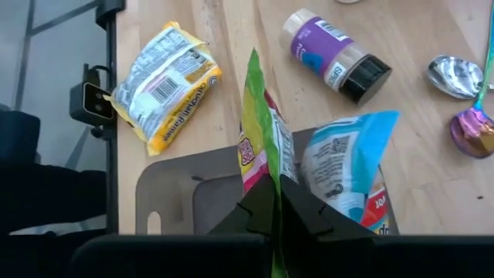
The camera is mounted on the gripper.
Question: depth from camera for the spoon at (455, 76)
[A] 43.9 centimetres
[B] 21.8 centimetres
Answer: B

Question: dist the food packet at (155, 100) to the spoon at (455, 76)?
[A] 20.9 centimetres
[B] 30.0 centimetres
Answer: B

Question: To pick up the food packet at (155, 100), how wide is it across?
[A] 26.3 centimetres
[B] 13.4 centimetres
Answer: B

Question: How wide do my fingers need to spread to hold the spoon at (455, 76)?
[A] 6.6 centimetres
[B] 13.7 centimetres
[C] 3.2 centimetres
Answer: C

